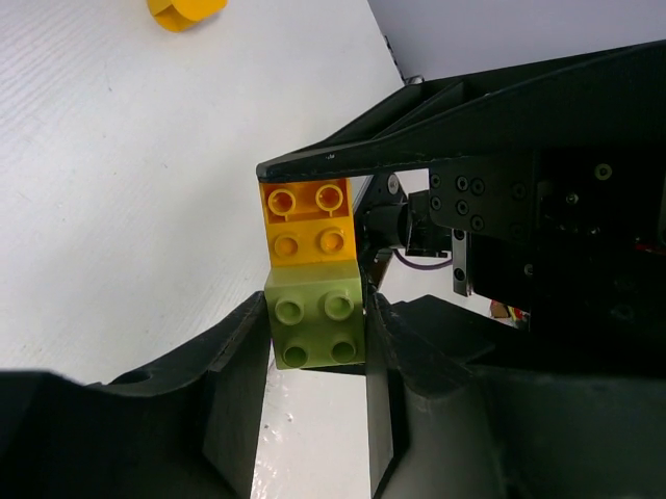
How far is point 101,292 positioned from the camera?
304 mm

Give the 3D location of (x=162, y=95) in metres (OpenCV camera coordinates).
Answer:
(-0.138, -0.134, 0.336)

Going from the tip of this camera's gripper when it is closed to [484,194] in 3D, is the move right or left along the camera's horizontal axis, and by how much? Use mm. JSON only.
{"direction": "right", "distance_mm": 65}

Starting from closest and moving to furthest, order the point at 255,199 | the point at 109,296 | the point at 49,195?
the point at 49,195 → the point at 109,296 → the point at 255,199

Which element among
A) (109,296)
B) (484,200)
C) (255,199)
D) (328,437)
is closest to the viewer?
(484,200)

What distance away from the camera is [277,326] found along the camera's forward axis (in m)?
0.135

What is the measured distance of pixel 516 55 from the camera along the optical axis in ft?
1.954

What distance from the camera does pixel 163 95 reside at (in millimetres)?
337

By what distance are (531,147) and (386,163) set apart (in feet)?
0.129

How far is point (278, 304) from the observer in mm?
129

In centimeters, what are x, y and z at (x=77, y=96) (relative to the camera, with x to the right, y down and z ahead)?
(-17.9, -11.4, 28.7)

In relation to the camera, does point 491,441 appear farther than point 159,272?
No

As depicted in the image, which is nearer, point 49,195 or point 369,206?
point 49,195

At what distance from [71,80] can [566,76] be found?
313 mm

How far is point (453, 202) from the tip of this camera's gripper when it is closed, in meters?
0.072

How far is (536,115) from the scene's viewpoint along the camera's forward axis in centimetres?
10.6

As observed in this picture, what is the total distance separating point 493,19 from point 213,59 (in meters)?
0.419

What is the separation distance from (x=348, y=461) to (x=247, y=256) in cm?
34.3

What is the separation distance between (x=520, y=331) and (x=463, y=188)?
59mm

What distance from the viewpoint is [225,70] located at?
0.384 metres

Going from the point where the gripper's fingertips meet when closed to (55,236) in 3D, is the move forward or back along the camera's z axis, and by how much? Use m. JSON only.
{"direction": "forward", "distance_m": 0.130}

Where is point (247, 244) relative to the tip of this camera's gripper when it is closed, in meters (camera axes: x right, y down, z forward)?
(-0.077, -0.028, 0.264)

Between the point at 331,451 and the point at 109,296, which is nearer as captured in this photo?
the point at 109,296

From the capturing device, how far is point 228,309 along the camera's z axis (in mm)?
397

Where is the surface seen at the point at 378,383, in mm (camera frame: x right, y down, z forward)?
(11, 29, 92)

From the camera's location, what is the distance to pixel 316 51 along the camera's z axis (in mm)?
485

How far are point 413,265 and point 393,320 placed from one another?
23.03 inches
